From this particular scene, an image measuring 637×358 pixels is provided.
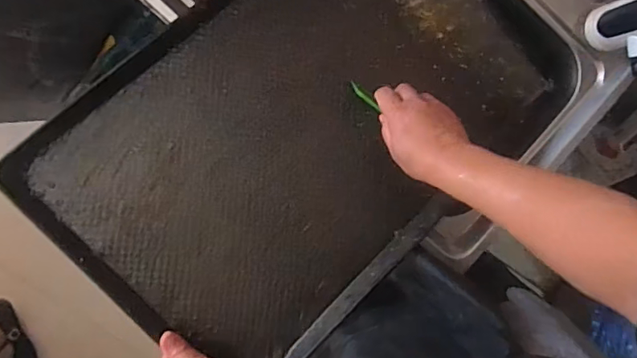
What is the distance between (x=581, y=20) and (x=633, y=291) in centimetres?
42.9

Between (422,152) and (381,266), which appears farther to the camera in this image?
(381,266)

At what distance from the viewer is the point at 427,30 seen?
0.659 m

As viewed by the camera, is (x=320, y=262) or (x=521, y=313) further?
(x=320, y=262)

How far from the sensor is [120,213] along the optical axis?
2.005 feet

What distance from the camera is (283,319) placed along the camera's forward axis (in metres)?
0.636

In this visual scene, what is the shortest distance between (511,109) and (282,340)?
42.6cm

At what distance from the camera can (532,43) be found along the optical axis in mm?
659

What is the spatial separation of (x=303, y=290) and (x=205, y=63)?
31.2 centimetres

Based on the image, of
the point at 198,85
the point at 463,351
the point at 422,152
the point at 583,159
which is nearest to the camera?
the point at 463,351

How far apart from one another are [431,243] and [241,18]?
38.8 cm

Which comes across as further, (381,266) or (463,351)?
(381,266)

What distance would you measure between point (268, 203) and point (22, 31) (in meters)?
0.463

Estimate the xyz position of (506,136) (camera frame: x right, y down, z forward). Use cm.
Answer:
(25.8, -5.9, 65.1)

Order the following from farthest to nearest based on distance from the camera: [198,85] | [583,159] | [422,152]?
[583,159]
[198,85]
[422,152]

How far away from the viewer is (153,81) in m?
0.613

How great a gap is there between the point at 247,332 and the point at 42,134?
0.330m

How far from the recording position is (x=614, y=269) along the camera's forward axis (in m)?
0.375

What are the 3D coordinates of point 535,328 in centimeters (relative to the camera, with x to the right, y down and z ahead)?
(21.7, 14.8, 48.6)

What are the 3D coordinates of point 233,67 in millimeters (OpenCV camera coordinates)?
(-107, -143, 630)

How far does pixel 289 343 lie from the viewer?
0.632 meters

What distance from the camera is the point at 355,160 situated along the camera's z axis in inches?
25.98

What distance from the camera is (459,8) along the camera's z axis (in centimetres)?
65.2
